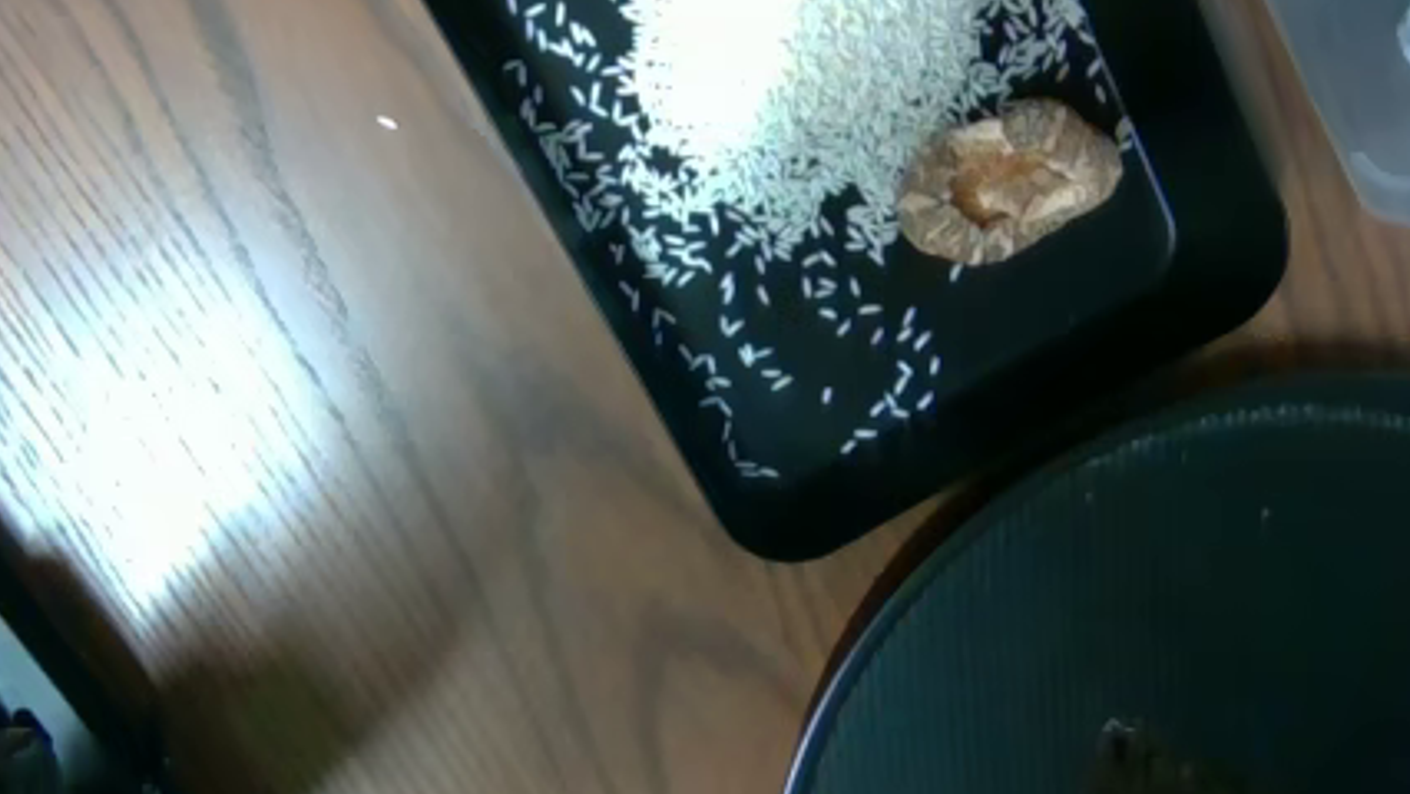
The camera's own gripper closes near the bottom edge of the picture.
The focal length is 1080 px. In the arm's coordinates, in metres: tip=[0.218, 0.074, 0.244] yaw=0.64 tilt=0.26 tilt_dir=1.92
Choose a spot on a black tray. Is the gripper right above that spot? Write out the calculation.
Black tray: pixel (1150, 279)
Spot straight below the gripper: (510, 345)
Gap right in the picture ≈ 0.208 m
Gap up in the picture ≈ 0.022 m
Picture right, in the arm's axes = (cos(yaw), sin(yaw)) = (cos(0.64), sin(0.64)) = (0.802, 0.597)
Picture up, in the arm's axes = (-sin(yaw), cos(yaw)) = (-0.597, 0.802)
Move = gap right × picture right + gap up × picture up = 0.208 × (0.802, 0.597) + 0.022 × (-0.597, 0.802) = (0.154, 0.142) m
Goal = tip + move = (0.218, 0.074) + (0.154, 0.142) = (0.372, 0.216) m
Distance to move = √(0.154² + 0.142²) = 0.209 m
Lined up (within 0.02 m)? 0.209 ≥ 0.02, so no
